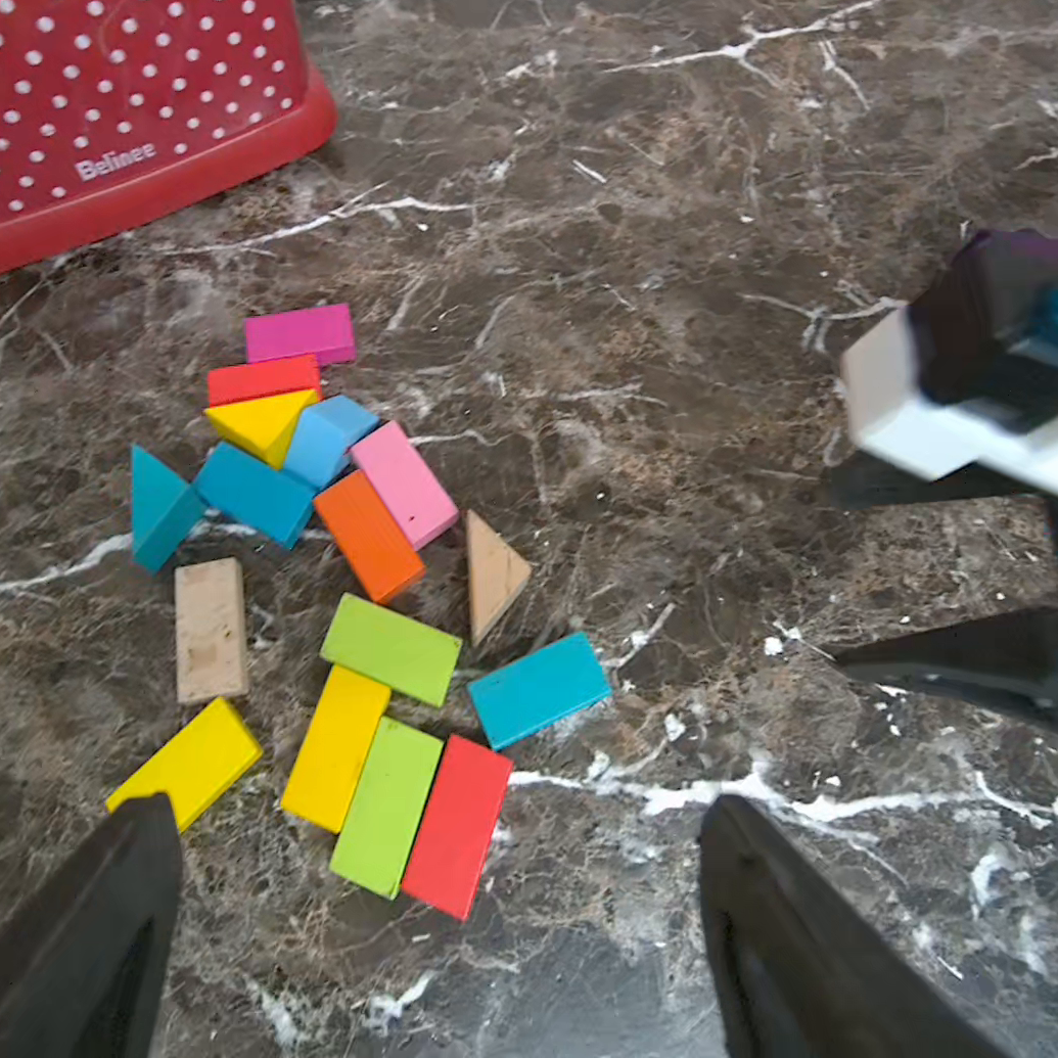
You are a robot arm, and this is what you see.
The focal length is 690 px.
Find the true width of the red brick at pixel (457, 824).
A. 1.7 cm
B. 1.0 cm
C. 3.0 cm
C

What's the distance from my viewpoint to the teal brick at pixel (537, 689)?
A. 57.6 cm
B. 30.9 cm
B

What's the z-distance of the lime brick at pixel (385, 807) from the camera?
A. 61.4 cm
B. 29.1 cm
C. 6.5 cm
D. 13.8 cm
B

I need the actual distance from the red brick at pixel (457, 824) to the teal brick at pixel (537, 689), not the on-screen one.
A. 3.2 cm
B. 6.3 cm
B

